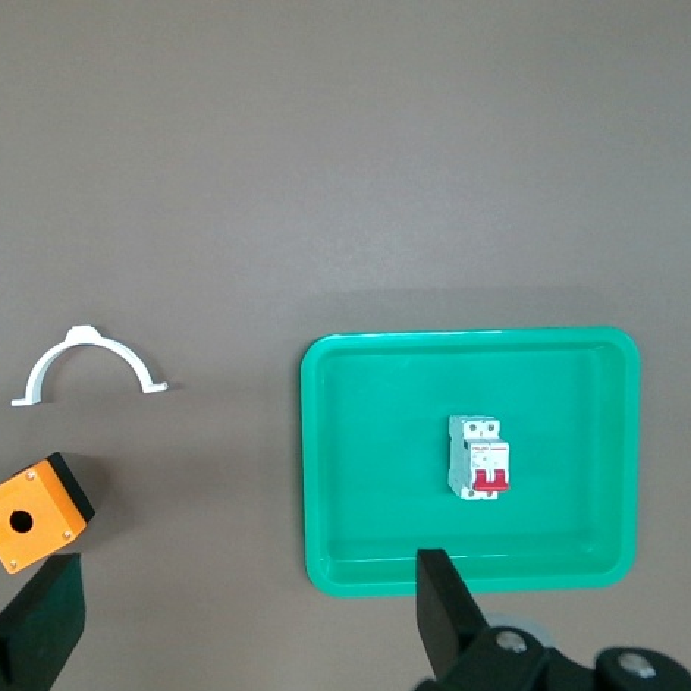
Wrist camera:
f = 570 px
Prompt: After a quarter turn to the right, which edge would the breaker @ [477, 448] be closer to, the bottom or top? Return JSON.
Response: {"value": "bottom"}

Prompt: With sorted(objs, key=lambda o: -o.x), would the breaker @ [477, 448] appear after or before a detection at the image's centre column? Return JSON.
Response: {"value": "before"}

